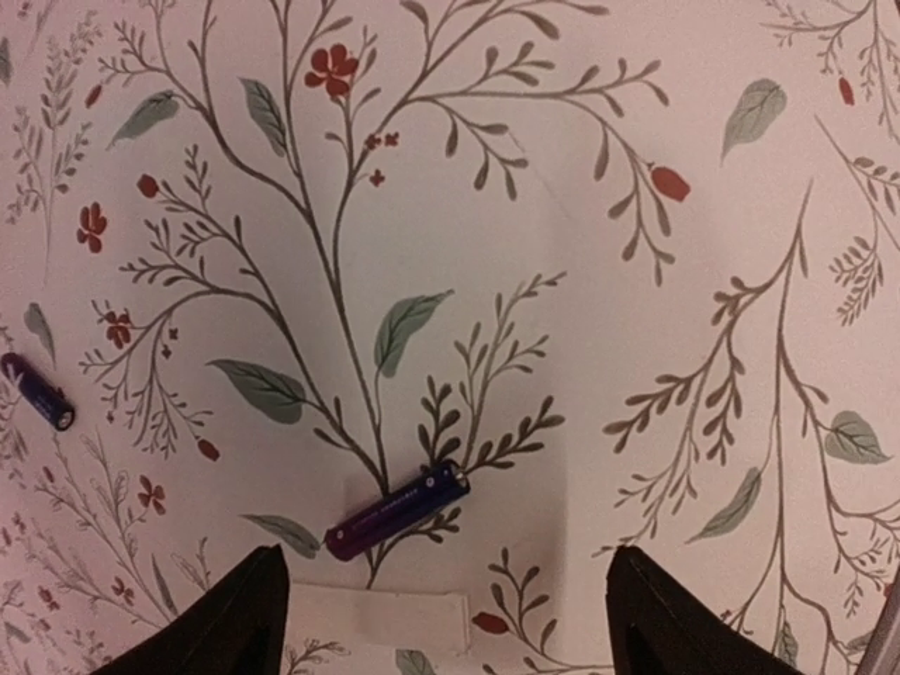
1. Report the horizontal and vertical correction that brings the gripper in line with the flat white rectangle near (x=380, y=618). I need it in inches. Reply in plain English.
About 0.8 inches to the left and 2.0 inches down.
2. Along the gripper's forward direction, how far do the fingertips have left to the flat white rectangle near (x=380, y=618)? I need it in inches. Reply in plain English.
Something like 0.8 inches.
